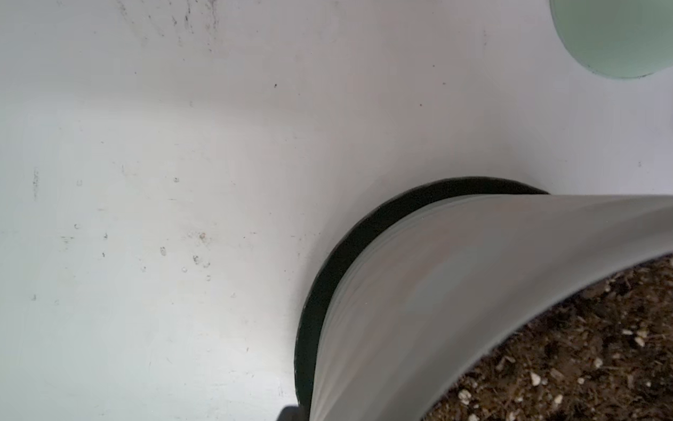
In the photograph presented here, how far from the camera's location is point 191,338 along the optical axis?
0.793 feet

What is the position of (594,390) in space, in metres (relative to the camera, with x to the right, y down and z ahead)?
(0.128, 0.084, 0.173)

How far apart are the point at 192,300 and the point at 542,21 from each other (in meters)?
0.289

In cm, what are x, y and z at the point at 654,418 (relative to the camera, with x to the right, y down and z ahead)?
(15.2, 9.3, 16.6)

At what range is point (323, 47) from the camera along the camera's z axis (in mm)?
232

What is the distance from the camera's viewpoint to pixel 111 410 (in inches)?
9.57

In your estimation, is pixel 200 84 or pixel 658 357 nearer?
pixel 658 357

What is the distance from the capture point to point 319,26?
0.760 ft

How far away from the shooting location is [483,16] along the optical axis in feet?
0.770

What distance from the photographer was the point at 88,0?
0.226 meters

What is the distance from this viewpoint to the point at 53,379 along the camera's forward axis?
240 millimetres

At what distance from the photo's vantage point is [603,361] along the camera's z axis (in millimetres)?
174

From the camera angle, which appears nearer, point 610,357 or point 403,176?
point 610,357

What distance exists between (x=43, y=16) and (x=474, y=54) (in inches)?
10.68

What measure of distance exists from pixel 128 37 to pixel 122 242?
0.398 ft

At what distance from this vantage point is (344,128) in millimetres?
236

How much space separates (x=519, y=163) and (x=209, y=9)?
22.2cm

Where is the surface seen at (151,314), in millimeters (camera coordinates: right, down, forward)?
(-123, 65, 240)

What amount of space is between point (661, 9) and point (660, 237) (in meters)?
0.162

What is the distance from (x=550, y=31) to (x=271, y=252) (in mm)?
230

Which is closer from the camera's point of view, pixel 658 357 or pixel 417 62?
pixel 658 357
